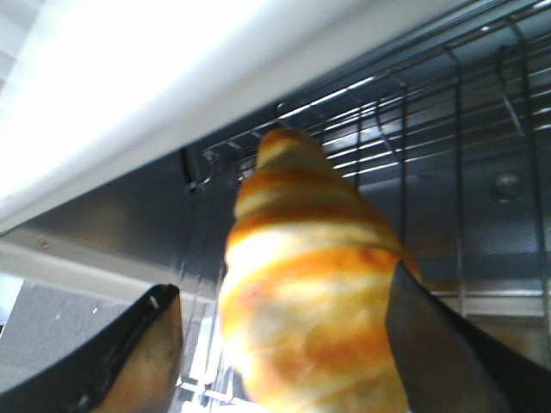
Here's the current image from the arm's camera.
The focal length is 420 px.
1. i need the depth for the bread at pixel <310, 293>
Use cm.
Looks like 12.5 centimetres.
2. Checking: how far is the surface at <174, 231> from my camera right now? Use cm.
About 29.4 centimetres.
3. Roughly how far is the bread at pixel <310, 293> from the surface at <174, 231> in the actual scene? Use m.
approx 0.186 metres
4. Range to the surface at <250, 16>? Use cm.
It's roughly 7.4 centimetres from the lens.
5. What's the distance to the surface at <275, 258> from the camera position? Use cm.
Roughly 13.6 centimetres.
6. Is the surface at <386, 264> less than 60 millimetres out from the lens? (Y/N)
N.
